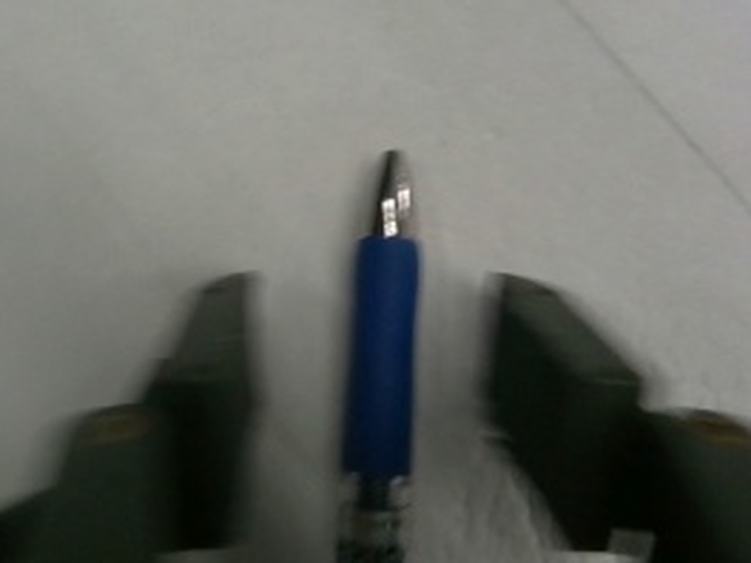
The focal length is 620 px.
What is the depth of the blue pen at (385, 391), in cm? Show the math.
Physical size ≈ 1.1 cm
Endpoints: (347, 390), (410, 392)
Size in the image = √((410 - 347)² + (392 - 390)²) = 63 px
Distance = focal length · physical size / size in the image = 620 · 1.1 / 63 = 10.8 cm
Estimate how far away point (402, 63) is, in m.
0.118
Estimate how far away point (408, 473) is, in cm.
10.5
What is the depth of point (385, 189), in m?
0.114
